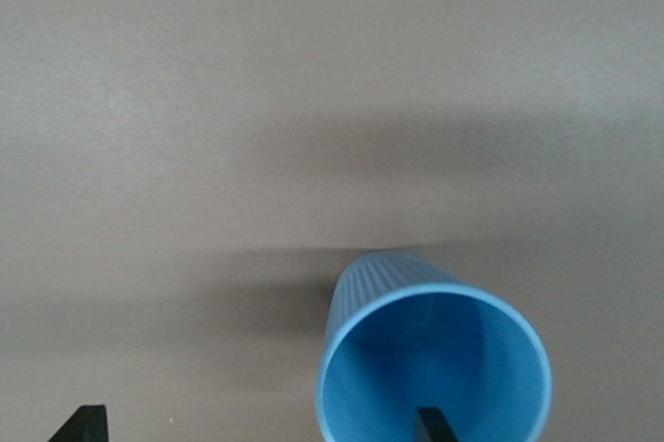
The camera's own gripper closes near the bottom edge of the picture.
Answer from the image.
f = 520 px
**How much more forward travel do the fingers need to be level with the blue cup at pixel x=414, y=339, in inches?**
Estimated 4.6in.

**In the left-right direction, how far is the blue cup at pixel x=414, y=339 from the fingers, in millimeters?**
Close to 76mm to the right.

